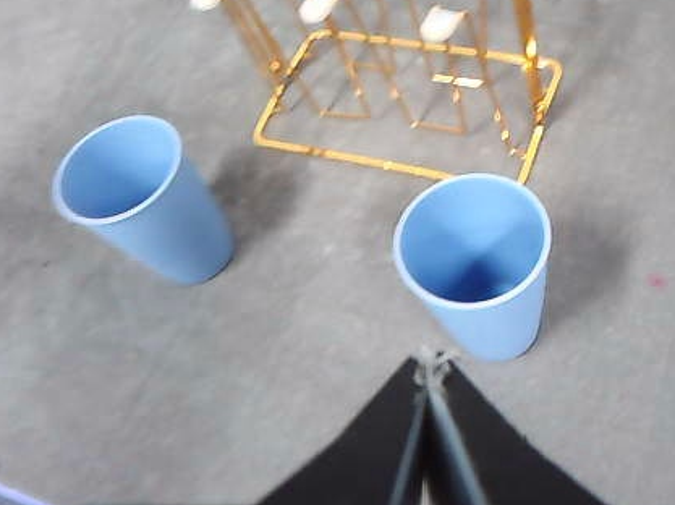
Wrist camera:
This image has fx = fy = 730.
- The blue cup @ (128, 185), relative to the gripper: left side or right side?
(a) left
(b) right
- a
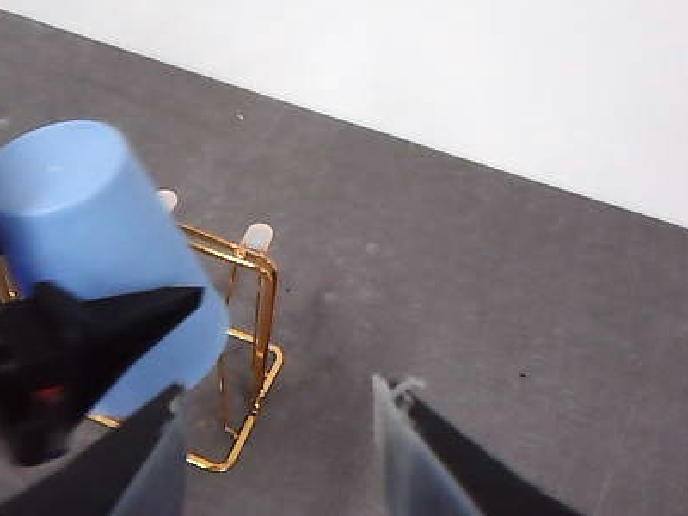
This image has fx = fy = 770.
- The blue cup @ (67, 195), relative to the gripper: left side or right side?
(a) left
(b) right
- a
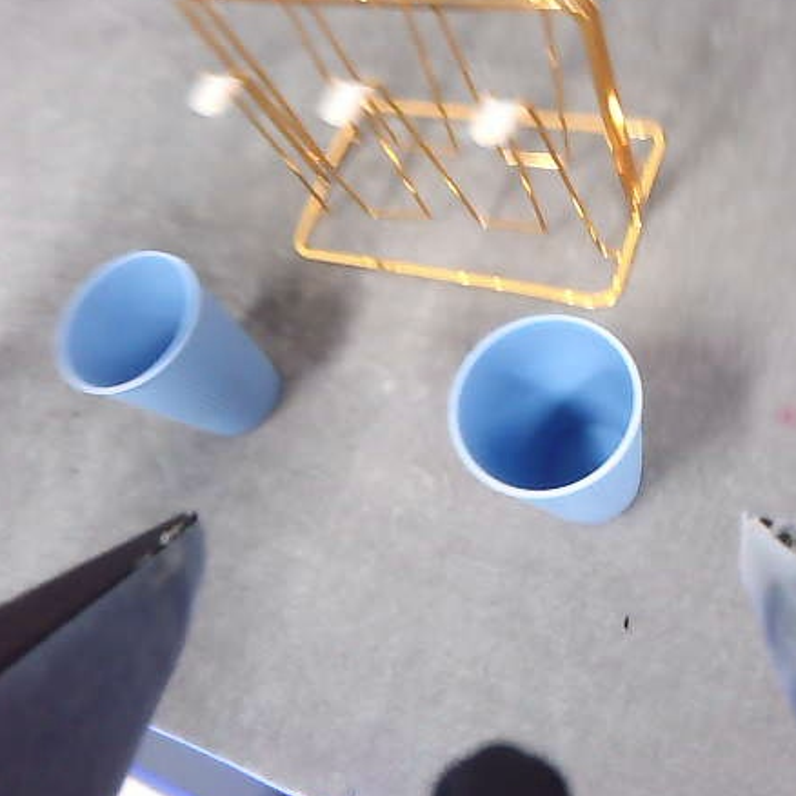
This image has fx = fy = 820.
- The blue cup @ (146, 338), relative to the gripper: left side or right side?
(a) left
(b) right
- a
